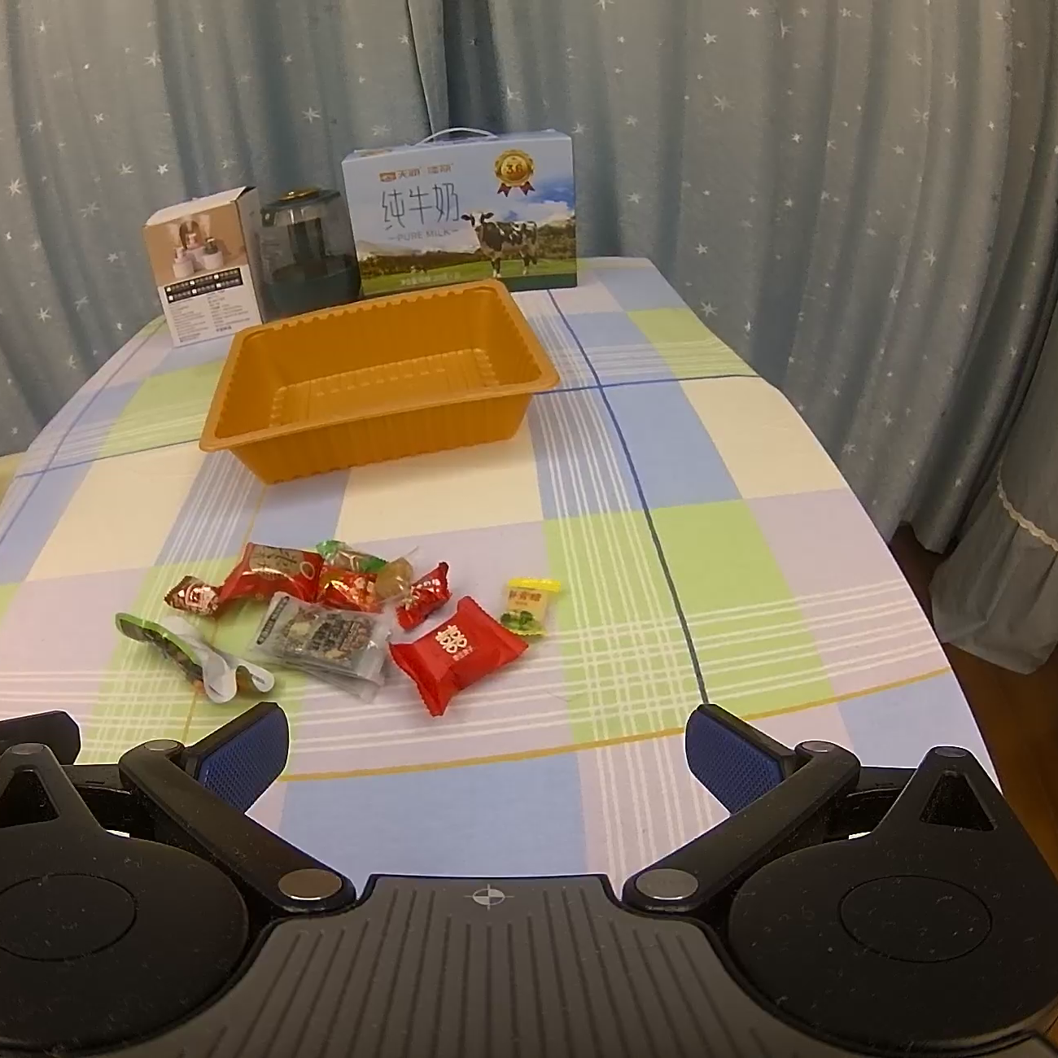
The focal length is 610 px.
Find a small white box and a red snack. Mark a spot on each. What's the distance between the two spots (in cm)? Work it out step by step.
Small white box: at (202, 244), depth: about 62.7 cm
Red snack: at (455, 655), depth: about 30.9 cm
Offset across the image: about 56.0 cm
Depth offset = 62.7 - 30.9 = 31.8 cm
Distance = sqrt(offset across the image^2 + depth offset^2) = sqrt(56.0^2 + 31.8^2) = 64.4 cm
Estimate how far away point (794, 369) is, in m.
1.105
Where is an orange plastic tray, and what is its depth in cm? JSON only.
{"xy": [437, 369], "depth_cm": 57.1}
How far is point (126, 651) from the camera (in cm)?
35.6
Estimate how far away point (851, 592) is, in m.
0.339
